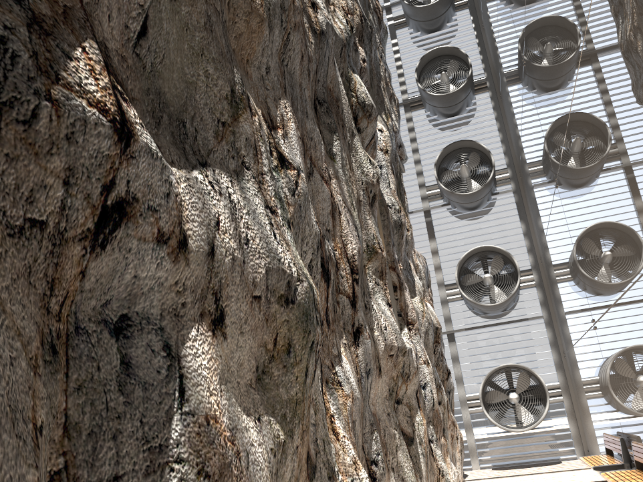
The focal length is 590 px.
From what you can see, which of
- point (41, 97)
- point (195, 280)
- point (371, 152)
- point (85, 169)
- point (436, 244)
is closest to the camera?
point (41, 97)

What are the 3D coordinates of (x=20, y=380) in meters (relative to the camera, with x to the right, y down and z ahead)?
(-0.84, 0.39, 1.63)

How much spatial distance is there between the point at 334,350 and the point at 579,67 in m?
4.50

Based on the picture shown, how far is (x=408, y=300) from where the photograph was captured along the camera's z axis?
10108 millimetres

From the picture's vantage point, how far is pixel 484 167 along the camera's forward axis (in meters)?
16.2

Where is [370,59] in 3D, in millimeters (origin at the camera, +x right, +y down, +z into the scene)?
(996, -3681, 12059)

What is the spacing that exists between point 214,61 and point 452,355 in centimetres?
1385

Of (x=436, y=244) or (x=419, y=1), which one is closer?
(x=436, y=244)

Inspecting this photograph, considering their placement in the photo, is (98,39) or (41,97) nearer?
(41,97)

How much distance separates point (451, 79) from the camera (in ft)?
59.3

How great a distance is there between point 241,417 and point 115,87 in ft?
5.37

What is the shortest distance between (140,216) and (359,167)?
221 inches

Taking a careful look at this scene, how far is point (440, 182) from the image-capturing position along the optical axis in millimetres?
16560

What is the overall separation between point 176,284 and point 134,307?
9.4 inches

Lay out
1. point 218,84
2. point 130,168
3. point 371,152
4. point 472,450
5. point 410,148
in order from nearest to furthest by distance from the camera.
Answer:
point 130,168 → point 218,84 → point 371,152 → point 472,450 → point 410,148

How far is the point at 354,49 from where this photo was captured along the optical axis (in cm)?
1047

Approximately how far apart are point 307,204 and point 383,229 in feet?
16.7

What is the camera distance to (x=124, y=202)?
7.67 feet

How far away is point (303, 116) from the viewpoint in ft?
18.5

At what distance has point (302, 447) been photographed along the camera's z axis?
362 cm

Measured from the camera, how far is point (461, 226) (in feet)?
55.8

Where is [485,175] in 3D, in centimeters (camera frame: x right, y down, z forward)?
(468, -188, 1698)
